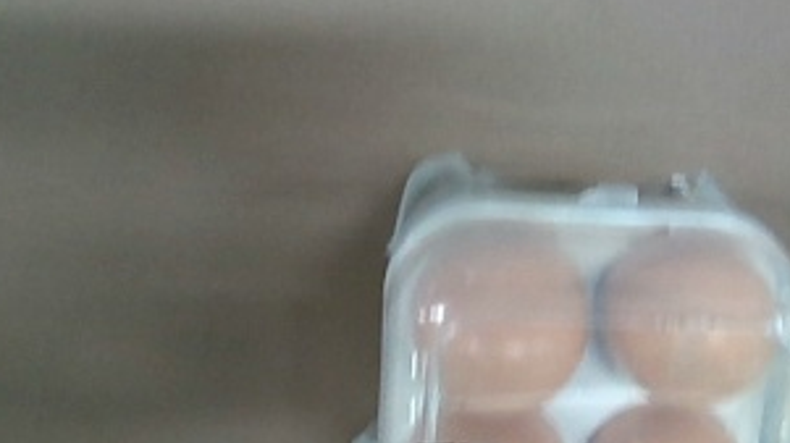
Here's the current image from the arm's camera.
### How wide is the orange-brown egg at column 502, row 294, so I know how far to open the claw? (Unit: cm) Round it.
4 cm.

